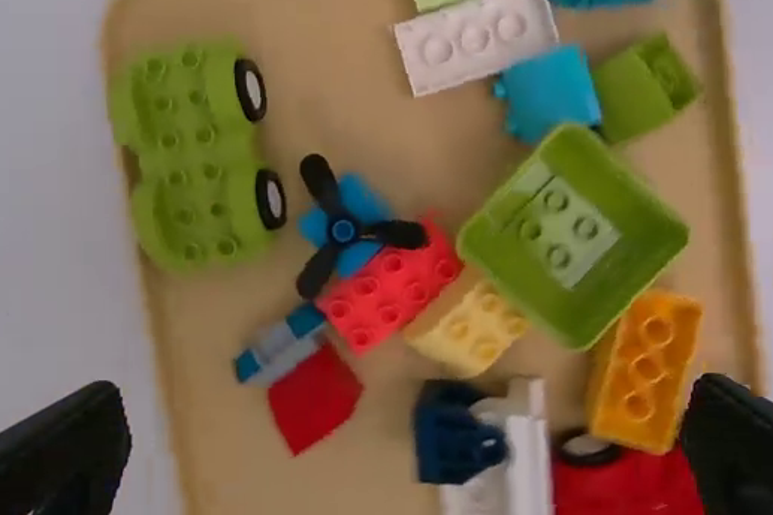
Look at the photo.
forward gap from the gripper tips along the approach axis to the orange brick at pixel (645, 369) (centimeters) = 12
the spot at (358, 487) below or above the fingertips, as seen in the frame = below
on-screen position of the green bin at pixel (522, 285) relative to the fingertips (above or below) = above
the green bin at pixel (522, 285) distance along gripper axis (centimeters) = 12
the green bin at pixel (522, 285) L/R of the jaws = right
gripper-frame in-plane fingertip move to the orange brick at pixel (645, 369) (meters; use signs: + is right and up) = (0.10, -0.10)
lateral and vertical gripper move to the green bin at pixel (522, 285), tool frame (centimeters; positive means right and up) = (5, -6)
